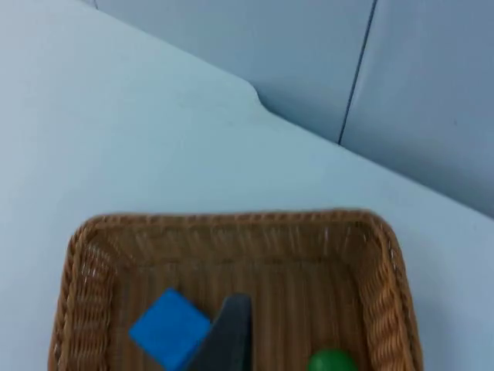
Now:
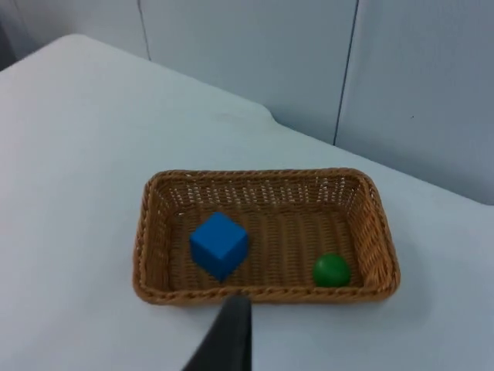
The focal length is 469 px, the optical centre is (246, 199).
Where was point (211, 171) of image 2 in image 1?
[165, 216]
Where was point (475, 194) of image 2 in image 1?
out of view
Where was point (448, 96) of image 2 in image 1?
out of view
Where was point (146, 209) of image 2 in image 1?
[69, 282]
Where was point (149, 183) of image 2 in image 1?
[75, 237]
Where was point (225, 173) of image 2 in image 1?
[186, 219]
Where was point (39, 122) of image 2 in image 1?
out of view
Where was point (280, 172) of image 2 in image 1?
[262, 217]
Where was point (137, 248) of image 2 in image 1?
[55, 348]
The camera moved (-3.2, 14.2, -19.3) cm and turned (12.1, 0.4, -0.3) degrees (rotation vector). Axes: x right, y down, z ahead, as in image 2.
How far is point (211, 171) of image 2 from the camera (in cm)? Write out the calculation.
Same point in image 1: (165, 216)
Lens distortion: small
Corrected for the turn = (165, 216) rotated by (-12.1, -0.4, 0.3) degrees = (159, 317)
Disparity in y = 317 - 171 = 146 px
Pixels from centre = 317 - 199 = 118 px
Depth = (focal length * move down - pixels from centre * move ahead) / disparity = (469 * 14.2 - 118 * (-19.3)) / 146 = (6659.8 - (-2277.4)) / 146 = 8937.2 / 146 = 61.2 cm
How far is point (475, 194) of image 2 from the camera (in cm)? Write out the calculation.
Same point in image 1: out of view, so can't triangulate
Estimated depth ≈ 70.2 cm
